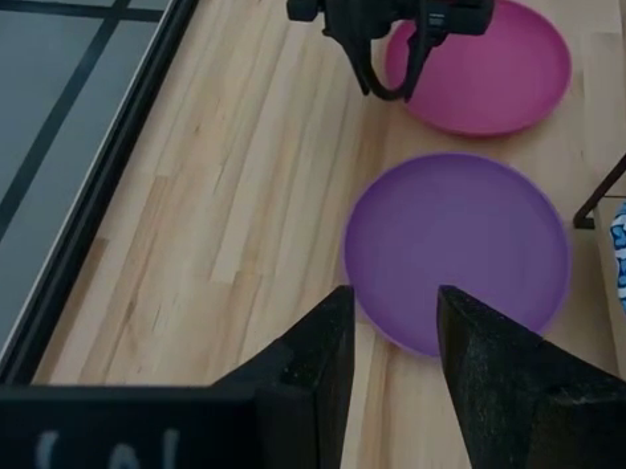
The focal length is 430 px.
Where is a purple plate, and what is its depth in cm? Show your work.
Location: (456, 225)
Opposite edges: (348, 274), (561, 225)
Size in the image = sqrt((561 - 348)^2 + (274 - 225)^2) = 219 px
Actual size: about 19.7 cm
Distance = focal length * actual size / size in the image = 430 * 19.7 / 219 = 38.7 cm
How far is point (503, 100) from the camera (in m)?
0.462
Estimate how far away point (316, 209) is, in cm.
42.6
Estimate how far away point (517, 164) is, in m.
0.434
